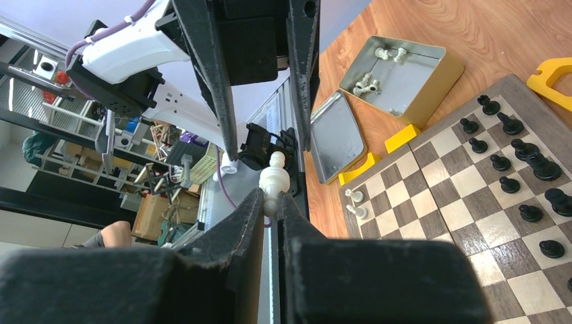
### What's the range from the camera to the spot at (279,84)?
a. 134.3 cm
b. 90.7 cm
b

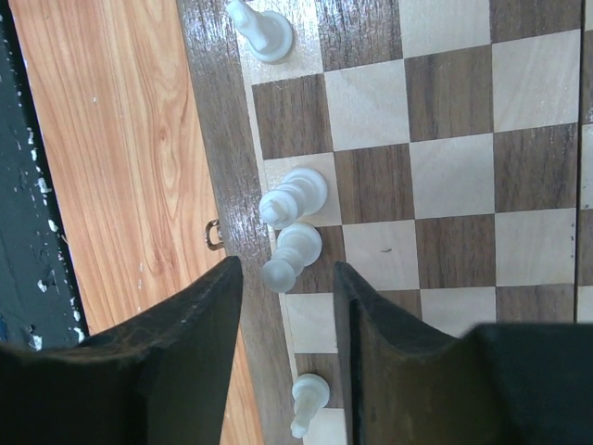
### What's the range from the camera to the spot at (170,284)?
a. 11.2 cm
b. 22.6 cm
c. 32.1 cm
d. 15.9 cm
b

